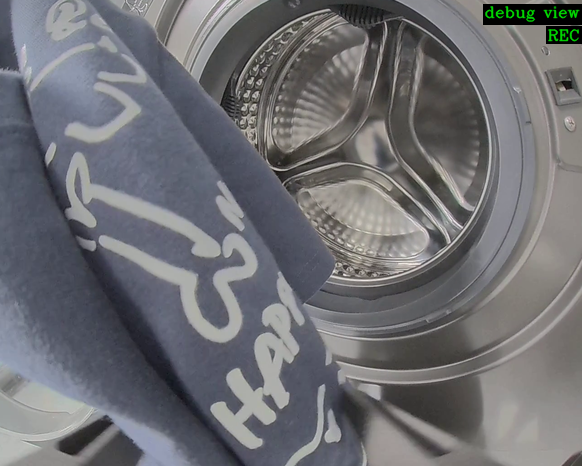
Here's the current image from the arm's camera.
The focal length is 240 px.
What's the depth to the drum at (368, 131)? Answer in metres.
Roughly 0.408 m
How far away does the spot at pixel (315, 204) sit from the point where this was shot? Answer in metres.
Roughly 0.554 m
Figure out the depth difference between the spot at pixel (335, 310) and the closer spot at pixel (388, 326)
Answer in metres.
Roughly 0.040 m
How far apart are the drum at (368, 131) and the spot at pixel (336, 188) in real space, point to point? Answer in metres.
Roughly 0.136 m
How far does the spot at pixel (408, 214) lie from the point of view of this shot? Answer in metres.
Roughly 0.431 m
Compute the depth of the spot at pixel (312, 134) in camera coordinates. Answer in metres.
Roughly 0.478 m
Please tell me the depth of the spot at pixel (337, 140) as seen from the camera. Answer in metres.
Roughly 0.447 m
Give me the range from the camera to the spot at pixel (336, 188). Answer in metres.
Roughly 0.502 m
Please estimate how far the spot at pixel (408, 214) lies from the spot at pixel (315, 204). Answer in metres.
Roughly 0.208 m
